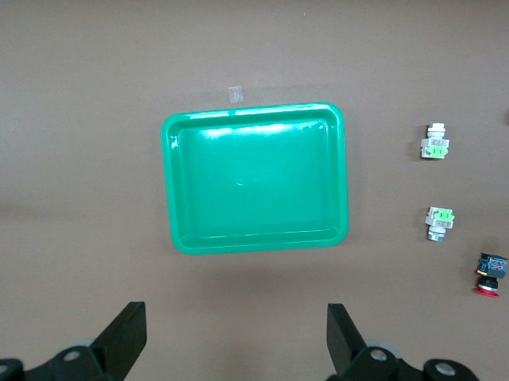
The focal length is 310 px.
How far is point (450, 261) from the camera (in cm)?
60.7
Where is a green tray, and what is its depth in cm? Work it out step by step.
Location: (257, 174)
Opposite edges: (166, 185), (346, 172)
Size in the image = √((346 - 166)² + (185 - 172)²) = 180 px
Actual size ≈ 33.0 cm
Depth = focal length × actual size / size in the image = 310 × 33.0 / 180 = 56.8 cm
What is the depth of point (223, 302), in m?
0.63
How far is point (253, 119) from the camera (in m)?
0.57
